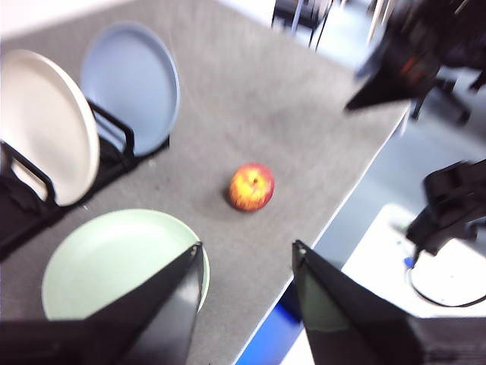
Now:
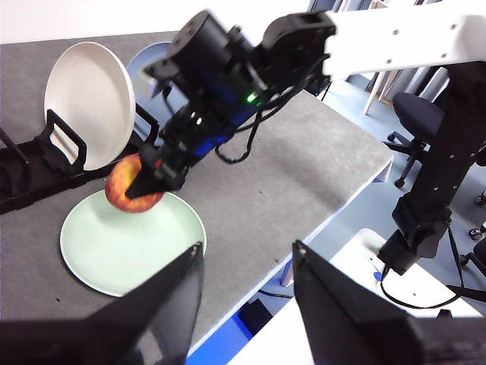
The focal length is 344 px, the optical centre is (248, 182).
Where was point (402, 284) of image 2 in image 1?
[436, 266]
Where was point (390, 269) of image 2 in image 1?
[422, 251]
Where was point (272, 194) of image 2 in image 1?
[277, 184]
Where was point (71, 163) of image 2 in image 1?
[43, 199]
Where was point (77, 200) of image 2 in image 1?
[58, 241]
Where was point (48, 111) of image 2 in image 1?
[3, 144]
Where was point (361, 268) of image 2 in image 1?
[388, 254]
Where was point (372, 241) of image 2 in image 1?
[398, 220]
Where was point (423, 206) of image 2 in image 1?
[456, 186]
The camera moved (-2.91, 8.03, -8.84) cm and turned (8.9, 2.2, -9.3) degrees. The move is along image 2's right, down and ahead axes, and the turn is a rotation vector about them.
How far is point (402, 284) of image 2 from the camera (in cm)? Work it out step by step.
Match in image 1: (436, 266)
Lens distortion: small
Without the rotation = (436, 266) rotated by (-8.9, -2.2, 9.3) degrees = (409, 353)
Disparity in y = 353 - 284 = 69 px
Pixels from centre = 353 - 182 = 171 px
Depth = (focal length * move down - pixels from centre * move ahead) / disparity = (344 * 8.03 - 171 * (-8.84)) / 69 = (2762.32 - (-1511.64)) / 69 = 4273.96 / 69 = 61.9 cm
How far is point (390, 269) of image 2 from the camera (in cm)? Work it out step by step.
Match in image 1: (422, 251)
Lens distortion: small
Without the rotation = (422, 251) rotated by (-8.9, -2.2, 9.3) degrees = (396, 334)
Disparity in y = 334 - 269 = 65 px
Pixels from centre = 334 - 182 = 152 px
Depth = (focal length * move down - pixels from centre * move ahead) / disparity = (344 * 8.03 - 152 * (-8.84)) / 65 = (2762.32 - (-1343.68)) / 65 = 4106 / 65 = 63.2 cm
